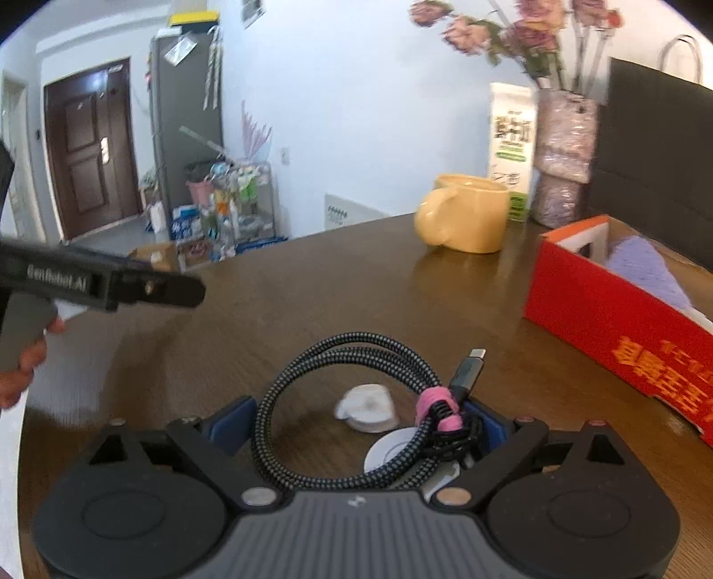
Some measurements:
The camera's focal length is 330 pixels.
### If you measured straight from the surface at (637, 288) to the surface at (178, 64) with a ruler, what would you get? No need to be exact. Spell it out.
Two hundred seventy-seven centimetres

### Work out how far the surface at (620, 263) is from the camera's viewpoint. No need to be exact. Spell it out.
Twenty-three centimetres

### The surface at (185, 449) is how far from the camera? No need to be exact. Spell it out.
Seven centimetres

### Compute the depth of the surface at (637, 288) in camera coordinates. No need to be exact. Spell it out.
Sixteen centimetres

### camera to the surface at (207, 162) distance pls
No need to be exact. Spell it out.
Two hundred seven centimetres

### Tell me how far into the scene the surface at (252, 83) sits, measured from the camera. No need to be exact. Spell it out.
One hundred forty-six centimetres

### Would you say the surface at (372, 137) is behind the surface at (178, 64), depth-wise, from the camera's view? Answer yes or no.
No

